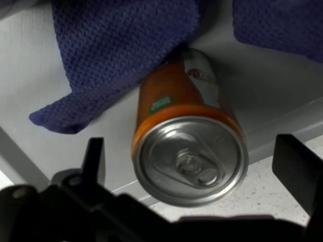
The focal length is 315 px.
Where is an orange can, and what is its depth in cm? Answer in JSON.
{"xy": [190, 133], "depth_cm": 14.5}
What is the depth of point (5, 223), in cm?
9.2
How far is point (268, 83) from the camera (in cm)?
23.7
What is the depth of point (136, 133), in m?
0.156
